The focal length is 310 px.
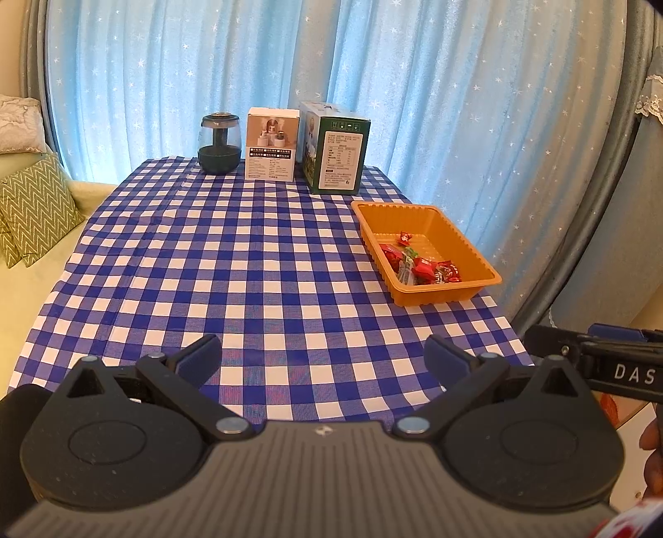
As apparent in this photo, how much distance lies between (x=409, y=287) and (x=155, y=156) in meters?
1.172

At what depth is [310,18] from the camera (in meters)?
0.710

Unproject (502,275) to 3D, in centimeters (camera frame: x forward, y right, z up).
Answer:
(130.3, 85.7, -6.2)

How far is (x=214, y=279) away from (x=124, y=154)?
1062 mm

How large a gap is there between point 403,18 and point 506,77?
0.400 m

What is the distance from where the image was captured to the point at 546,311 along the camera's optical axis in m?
1.185

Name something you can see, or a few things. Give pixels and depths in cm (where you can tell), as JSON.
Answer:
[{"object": "white box", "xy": [272, 144], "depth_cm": 75.6}, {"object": "orange tray", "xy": [464, 242], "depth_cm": 56.5}, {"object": "green box", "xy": [338, 149], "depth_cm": 71.2}, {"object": "dark glass jar", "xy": [220, 142]}, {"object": "blue checked table", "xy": [256, 265], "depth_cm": 52.5}]

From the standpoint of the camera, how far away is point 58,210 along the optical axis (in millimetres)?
944

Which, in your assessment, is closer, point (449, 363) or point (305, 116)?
point (449, 363)

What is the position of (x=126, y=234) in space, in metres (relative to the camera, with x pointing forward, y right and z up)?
(0.535, -0.398, 0.056)

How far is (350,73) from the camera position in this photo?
0.905 meters

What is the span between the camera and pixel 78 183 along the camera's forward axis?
1069 millimetres

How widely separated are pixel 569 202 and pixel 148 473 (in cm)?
141.0

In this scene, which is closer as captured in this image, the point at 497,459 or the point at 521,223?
the point at 497,459

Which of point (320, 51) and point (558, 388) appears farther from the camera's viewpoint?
point (320, 51)

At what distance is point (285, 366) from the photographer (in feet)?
1.228

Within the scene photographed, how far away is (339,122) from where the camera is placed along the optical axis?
2.200ft

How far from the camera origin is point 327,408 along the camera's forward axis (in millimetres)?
333
